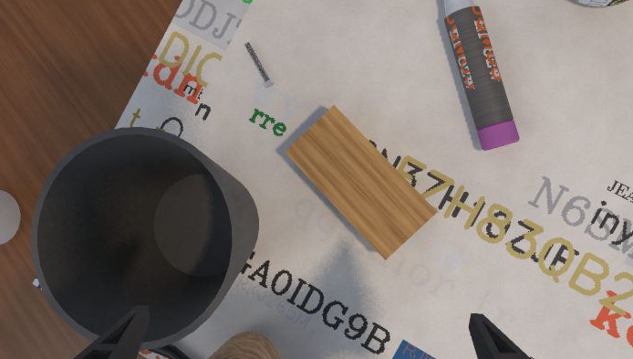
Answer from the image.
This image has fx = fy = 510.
The bolt located at (259, 66) — depth, in inches? Answer: From the viewpoint of this photo, the bolt located at (259, 66) is 10.8in away.
Work out how far the cup located at (140, 234) is from the camera's viewpoint. [inches] Answer: The cup located at (140, 234) lies at roughly 10.6in from the camera.
Tell me how far into the scene the marker located at (475, 60) sits, measured from the camera. [inches] Answer: The camera's distance to the marker located at (475, 60) comes out to 9.6in.
Calculate the distance from the block located at (360, 182) to the marker located at (475, 60). [inches] Answer: Going straight from the block located at (360, 182) to the marker located at (475, 60) covers 3.2in.
